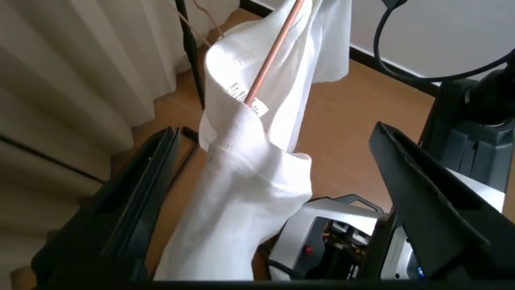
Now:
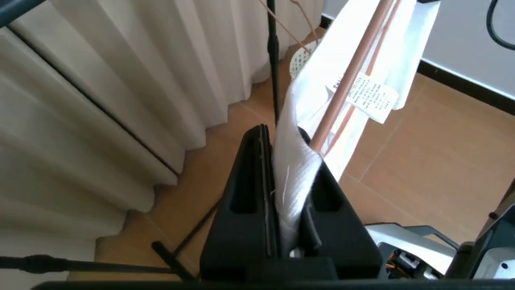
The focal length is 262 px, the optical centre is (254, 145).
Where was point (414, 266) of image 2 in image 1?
[345, 230]
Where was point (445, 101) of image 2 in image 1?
[358, 77]
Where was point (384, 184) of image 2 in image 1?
[314, 160]
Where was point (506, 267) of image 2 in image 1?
[409, 241]
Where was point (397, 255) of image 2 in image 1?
[330, 224]
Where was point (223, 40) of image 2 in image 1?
[134, 33]
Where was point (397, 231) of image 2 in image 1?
[328, 204]
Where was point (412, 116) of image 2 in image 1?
[332, 93]
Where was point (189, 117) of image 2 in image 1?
[109, 120]
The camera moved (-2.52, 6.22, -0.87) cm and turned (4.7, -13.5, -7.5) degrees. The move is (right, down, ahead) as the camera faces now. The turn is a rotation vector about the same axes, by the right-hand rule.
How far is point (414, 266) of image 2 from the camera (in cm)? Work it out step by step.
Match in image 1: (345, 230)
Lens distortion: small
Without the rotation = (345, 230) rotated by (-4.7, 13.5, 7.5) degrees = (411, 284)
Shift in y = 284 - 266 = 18 px
Pixels from centre = 284 - 145 = 139 px
Depth = (focal length × move down - pixels from centre × move ahead) / shift = (262 × 6.22 - 139 × (-0.87)) / 18 = (1629.64 - (-120.93)) / 18 = 1750.57 / 18 = 97.3 cm
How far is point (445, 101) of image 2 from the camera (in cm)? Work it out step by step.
Match in image 1: (358, 77)
Lens distortion: small
Without the rotation = (358, 77) rotated by (-4.7, 13.5, 7.5) degrees = (444, 112)
Shift in y = 112 - 101 = 11 px
Pixels from centre = 112 - 145 = -33 px
Depth = (focal length × move down - pixels from centre × move ahead) / shift = (262 × 6.22 - (-33) × (-0.87)) / 11 = (1629.64 - 28.71) / 11 = 1600.93 / 11 = 145.5 cm
